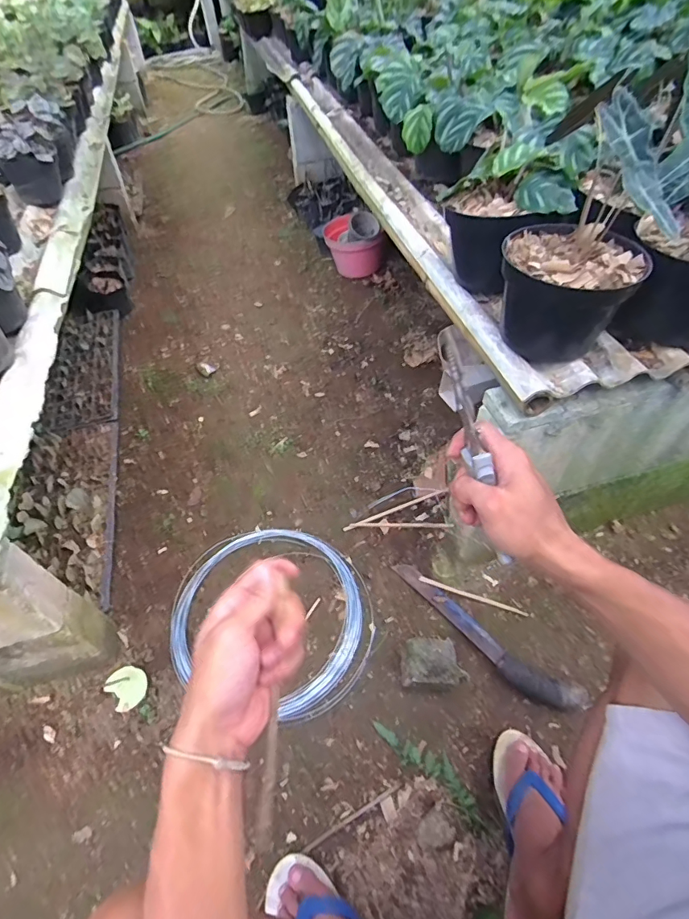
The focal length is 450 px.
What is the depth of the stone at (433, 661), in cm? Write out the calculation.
Opposite edges: (400, 672), (467, 672)
Actual size ≈ 11.6 cm
Size in the image = 467 - 400 = 67 px
Distance = focal length · actual size / size in the image = 450 · 11.6 / 67 = 77.9 cm
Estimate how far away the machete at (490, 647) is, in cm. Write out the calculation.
Opposite edges: (392, 568), (585, 708)
Actual size ≈ 43.7 cm
Size in the image = √((585 - 392)² + (708 - 568)²) = 238 px
Distance = focal length · actual size / size in the image = 450 · 43.7 / 238 = 82.6 cm
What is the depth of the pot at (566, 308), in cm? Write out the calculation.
Opposite edges: (501, 268), (652, 268)
Actual size ≈ 20.4 cm
Size in the image = 652 - 501 = 151 px
Distance = focal length · actual size / size in the image = 450 · 20.4 / 151 = 60.8 cm
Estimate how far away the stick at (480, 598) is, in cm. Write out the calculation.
Opposite edges: (418, 578), (528, 616)
Actual size ≈ 22.8 cm
Size in the image = √((528 - 418)² + (616 - 578)²) = 116 px
Distance = focal length · actual size / size in the image = 450 · 22.8 / 116 = 88.4 cm
